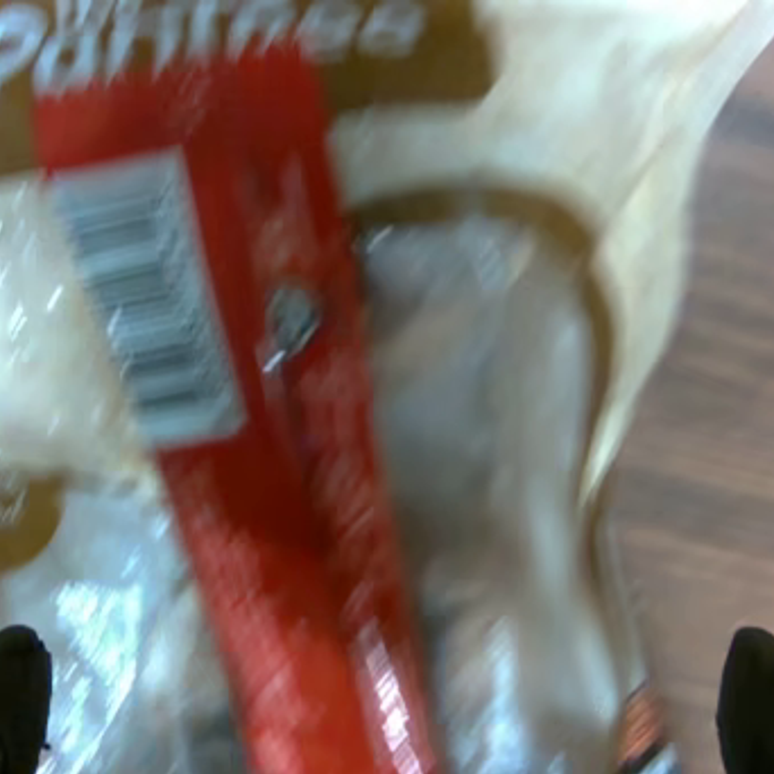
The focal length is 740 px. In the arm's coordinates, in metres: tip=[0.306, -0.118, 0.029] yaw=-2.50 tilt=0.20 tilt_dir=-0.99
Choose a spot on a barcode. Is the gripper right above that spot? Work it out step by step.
Barcode: pixel (125, 202)
Going straight down, the gripper lands at: (369, 644)
Error right in the picture: about -0.029 m
Error up in the picture: about 0.059 m
Picture right, in the arm's axes = (cos(yaw), sin(yaw)) = (cos(-2.50), sin(-2.50)) = (-0.801, -0.598)
Picture up, in the arm's axes = (-sin(yaw), cos(yaw)) = (0.598, -0.801)
Move = error right * picture right + error up * picture up = -0.029 * (-0.801, -0.598) + 0.059 * (0.598, -0.801) = (0.059, -0.030) m
Goal = tip + move = (0.306, -0.118) + (0.059, -0.030) = (0.365, -0.148) m
Length of the move = sqrt(0.059^2 + (-0.030)^2) = 0.066 m
Lined up (within 0.02 m)? 0.066 >= 0.02, so no
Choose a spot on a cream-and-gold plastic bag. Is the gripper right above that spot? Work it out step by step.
Cream-and-gold plastic bag: pixel (526, 109)
Going straight down, the gripper lands at: (369, 644)
Error right in the picture: about 0.024 m
Error up in the picture: about 0.073 m
Picture right, in the arm's axes = (cos(yaw), sin(yaw)) = (cos(-2.50), sin(-2.50)) = (-0.801, -0.598)
Picture up, in the arm's axes = (-sin(yaw), cos(yaw)) = (0.598, -0.801)
Move = error right * picture right + error up * picture up = 0.024 * (-0.801, -0.598) + 0.073 * (0.598, -0.801) = (0.024, -0.073) m
Goal = tip + move = (0.306, -0.118) + (0.024, -0.073) = (0.330, -0.191) m
Length of the move = sqrt(0.024^2 + (-0.073)^2) = 0.077 m
Lined up (within 0.02 m)? 0.077 >= 0.02, so no
